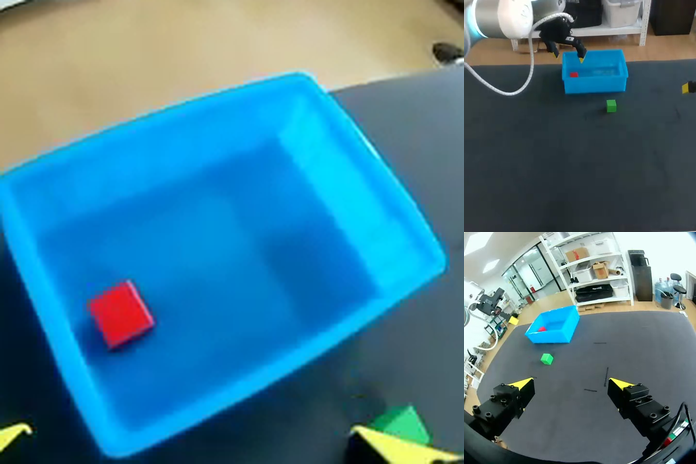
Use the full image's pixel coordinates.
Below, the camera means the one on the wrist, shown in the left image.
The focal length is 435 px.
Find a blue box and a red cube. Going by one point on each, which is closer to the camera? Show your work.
Blue box: at (376, 205), depth ≈ 26.9 cm
Red cube: at (122, 312), depth ≈ 24.4 cm
Depths: 24.4 < 26.9
Closer: red cube
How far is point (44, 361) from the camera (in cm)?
26.6
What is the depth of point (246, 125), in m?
0.295
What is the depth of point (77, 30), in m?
1.358
